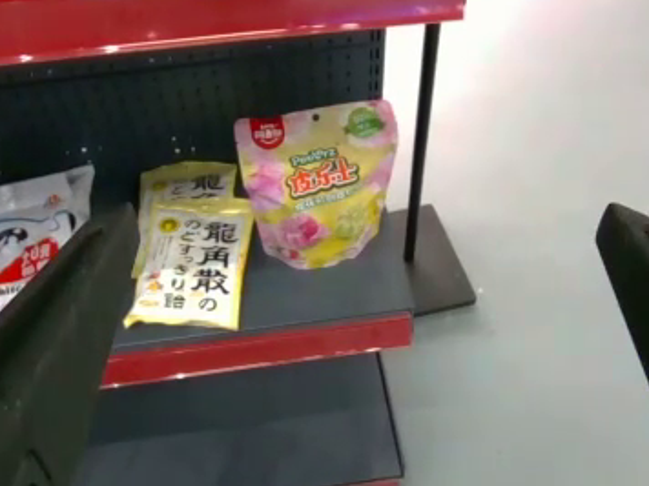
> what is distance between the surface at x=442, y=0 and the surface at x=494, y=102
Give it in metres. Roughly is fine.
1.5
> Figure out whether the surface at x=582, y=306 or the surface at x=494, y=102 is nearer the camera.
surface at x=582, y=306
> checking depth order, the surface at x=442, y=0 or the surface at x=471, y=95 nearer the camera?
surface at x=442, y=0
